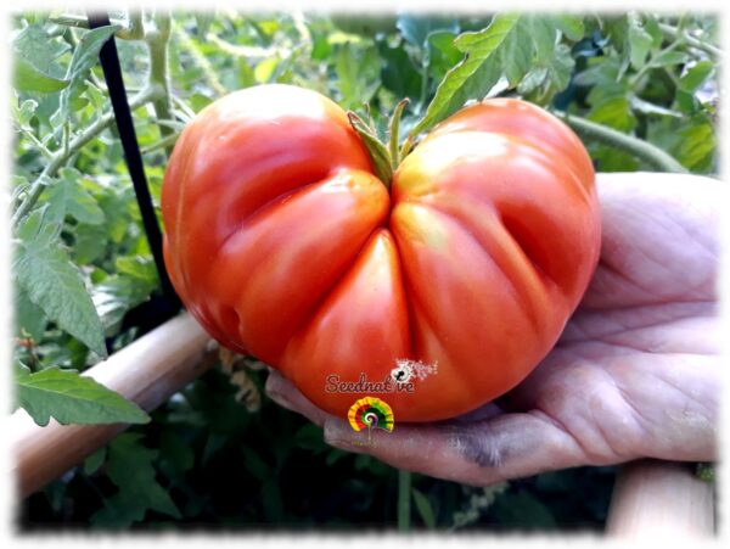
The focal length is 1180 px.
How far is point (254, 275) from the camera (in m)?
0.336
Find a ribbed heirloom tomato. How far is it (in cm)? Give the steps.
Position in the image: (381, 246)
Edge pixels: (166, 220), (593, 268)
Size in pixels = sqrt((593 - 166)^2 + (268 - 220)^2) = 430 px
Physical size: about 12.3 cm
Depth = focal length * physical size / size in pixels = 1180 * 12.3 / 430 = 33.8 cm
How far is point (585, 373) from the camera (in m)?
0.389
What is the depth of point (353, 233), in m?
0.334
